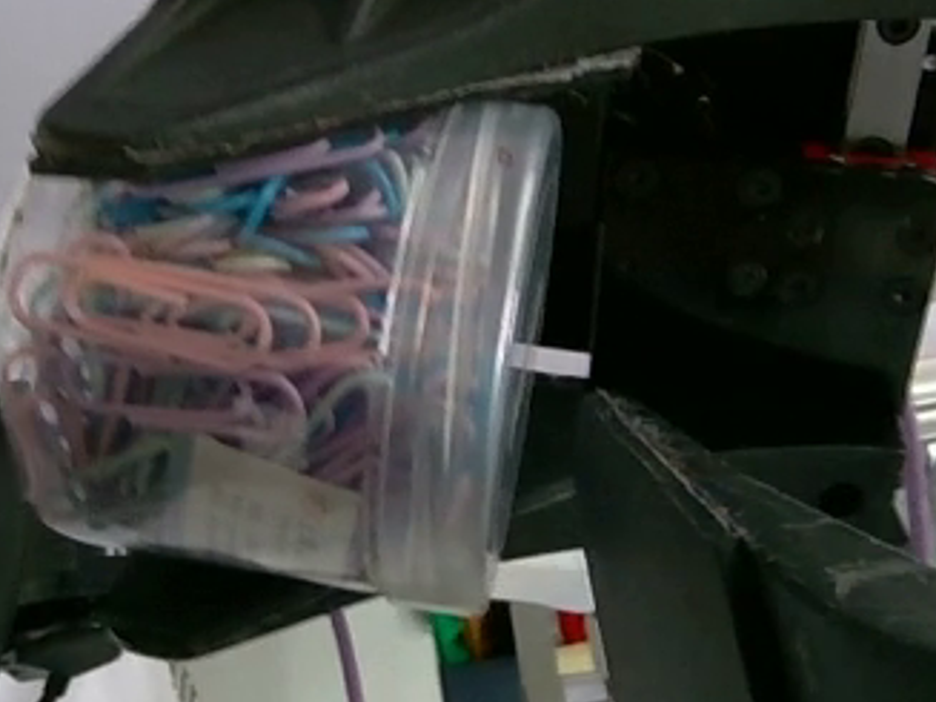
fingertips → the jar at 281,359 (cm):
4.4
